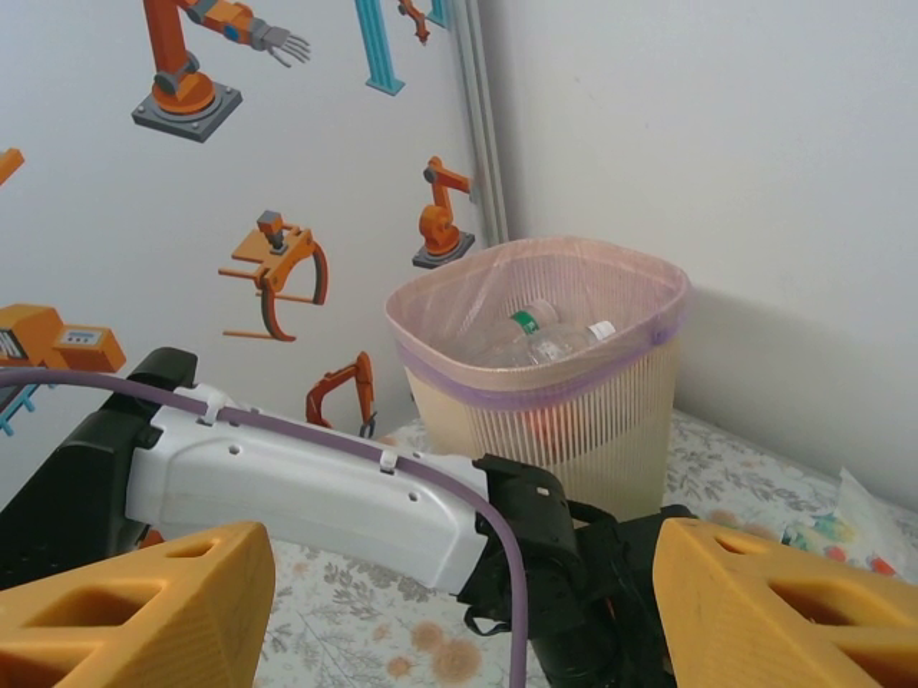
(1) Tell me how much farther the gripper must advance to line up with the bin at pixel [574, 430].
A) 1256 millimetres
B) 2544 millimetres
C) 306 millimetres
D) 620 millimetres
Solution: C)
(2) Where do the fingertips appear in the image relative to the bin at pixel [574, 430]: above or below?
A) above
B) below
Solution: B)
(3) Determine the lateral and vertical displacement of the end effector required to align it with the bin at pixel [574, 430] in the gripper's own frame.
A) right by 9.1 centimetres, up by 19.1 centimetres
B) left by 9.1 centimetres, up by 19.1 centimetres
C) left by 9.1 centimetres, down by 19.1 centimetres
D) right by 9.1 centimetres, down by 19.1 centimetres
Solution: D)
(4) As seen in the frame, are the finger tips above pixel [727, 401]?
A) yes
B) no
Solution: B)
